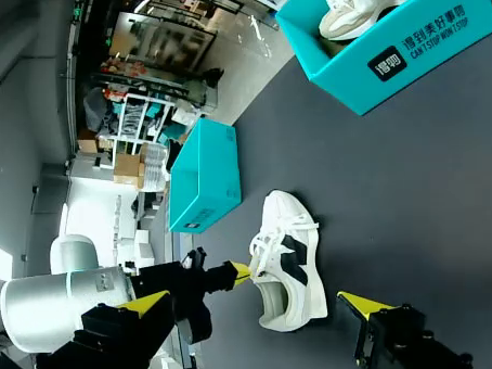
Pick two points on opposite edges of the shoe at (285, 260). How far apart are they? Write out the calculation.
True size: about 12.4 cm
Opposite edges: (250, 264), (315, 257)
Size in pixels = sqrt((315 - 250)^2 + (264 - 257)^2) = 65 px
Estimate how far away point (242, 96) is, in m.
2.50
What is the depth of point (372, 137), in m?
0.34
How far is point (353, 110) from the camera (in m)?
0.35
